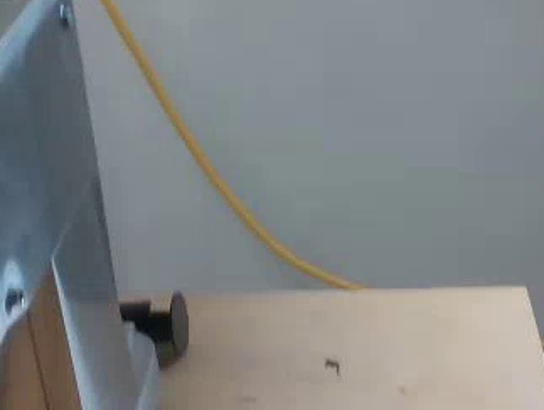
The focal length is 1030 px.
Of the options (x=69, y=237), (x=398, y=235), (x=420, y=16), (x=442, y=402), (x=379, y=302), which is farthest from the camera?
(x=398, y=235)

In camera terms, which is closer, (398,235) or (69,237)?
(69,237)

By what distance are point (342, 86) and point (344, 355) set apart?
0.63m

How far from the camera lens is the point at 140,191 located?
1448mm

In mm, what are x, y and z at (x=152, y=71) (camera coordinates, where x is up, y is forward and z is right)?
(174, 1355, -157)

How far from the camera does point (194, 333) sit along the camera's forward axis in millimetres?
814

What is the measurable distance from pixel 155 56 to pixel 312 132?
0.753ft

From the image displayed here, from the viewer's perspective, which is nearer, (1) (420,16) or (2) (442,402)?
(2) (442,402)

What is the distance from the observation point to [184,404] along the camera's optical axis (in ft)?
2.42

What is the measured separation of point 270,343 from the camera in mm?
797

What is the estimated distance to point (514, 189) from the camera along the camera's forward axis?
1.41m

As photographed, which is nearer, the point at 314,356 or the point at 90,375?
the point at 90,375

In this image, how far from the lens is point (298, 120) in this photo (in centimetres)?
137.7

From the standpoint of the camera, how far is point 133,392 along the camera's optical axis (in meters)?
0.67

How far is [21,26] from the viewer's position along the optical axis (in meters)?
0.50

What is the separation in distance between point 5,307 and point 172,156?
0.98 meters

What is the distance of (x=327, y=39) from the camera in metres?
1.32

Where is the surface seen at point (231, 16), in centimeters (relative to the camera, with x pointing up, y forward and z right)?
(23.9, 131.6, -5.1)

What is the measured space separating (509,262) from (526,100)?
0.25m

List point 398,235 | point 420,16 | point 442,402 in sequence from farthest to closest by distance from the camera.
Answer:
point 398,235 > point 420,16 > point 442,402

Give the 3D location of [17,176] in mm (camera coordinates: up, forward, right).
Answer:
(13, 467, -115)

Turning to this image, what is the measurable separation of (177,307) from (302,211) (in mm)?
673

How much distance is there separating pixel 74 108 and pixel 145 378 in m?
0.21
